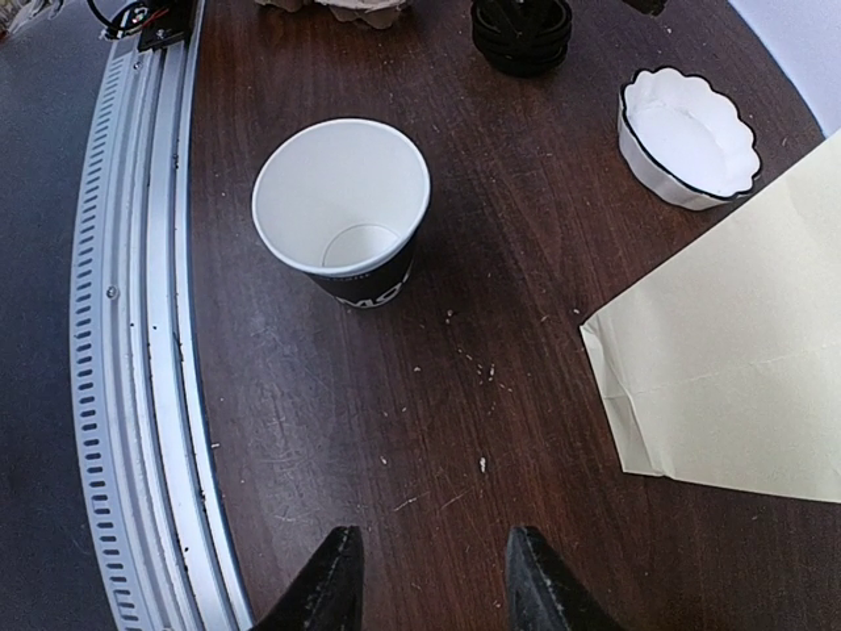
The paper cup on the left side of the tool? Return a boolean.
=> true
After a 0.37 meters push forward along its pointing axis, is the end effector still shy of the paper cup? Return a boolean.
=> false
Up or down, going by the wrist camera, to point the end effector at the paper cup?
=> up
